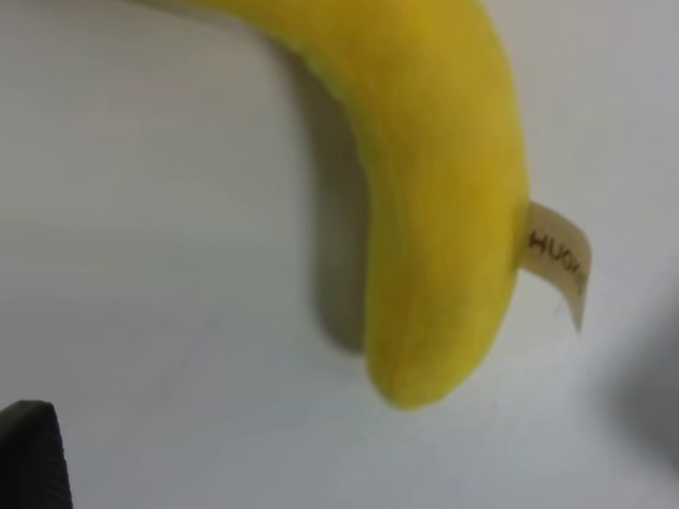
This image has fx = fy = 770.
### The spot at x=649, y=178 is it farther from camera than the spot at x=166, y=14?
yes

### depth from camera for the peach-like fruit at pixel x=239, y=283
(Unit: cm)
I can't answer that: there isn't a peach-like fruit in the photo.

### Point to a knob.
There isn't a knob in this view.

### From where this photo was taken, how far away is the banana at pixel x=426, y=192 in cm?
The depth is 19.4 centimeters.

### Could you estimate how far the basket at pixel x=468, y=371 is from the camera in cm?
I can't tell, because I don't see any basket.

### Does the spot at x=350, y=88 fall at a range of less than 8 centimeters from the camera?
no

